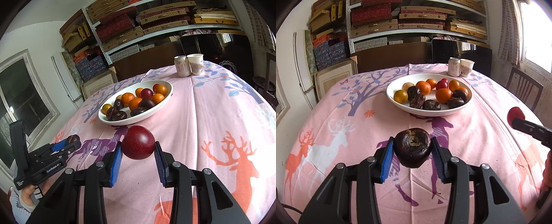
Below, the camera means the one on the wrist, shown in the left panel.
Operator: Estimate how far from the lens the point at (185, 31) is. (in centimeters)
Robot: The camera is 84.3 cm from the point at (185, 31).
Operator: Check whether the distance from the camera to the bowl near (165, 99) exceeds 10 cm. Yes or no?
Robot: yes
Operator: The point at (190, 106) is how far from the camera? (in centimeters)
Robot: I'd estimate 24.5 cm.
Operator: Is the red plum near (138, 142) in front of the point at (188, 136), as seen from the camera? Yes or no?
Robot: yes
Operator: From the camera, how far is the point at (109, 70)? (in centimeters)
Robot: Somewhere near 122.2 cm.
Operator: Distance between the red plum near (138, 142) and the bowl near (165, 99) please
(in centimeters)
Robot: Around 17.3 cm.
